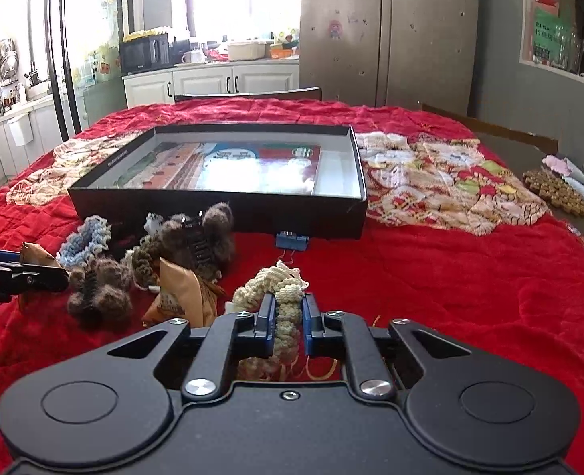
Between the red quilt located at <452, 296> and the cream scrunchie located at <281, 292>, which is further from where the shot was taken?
red quilt

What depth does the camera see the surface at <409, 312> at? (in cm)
19.3

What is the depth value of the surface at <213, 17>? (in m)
1.833

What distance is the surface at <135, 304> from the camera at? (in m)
0.192

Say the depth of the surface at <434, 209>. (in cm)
30.3

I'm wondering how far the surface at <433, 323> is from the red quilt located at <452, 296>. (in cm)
3.5

